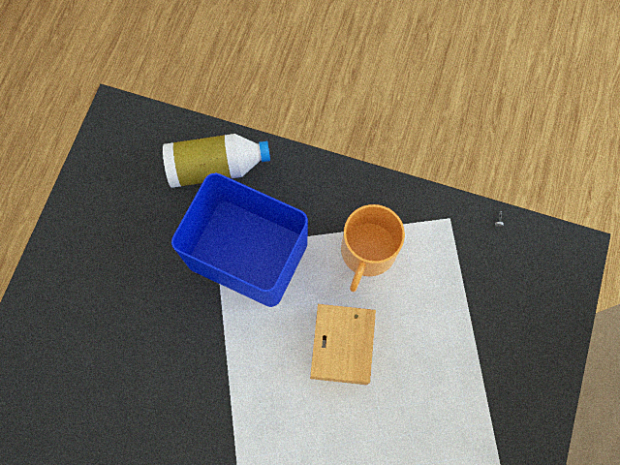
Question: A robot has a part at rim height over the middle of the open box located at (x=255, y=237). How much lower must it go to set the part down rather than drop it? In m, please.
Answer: 0.111

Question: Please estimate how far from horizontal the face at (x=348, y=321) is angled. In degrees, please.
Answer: 0

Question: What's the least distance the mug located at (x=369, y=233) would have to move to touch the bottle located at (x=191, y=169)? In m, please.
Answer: 0.154

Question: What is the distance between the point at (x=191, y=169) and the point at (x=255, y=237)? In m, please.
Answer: 0.137

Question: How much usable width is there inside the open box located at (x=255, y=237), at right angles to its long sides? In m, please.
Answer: 0.115

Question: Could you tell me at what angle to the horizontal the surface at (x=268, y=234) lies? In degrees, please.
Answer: 0

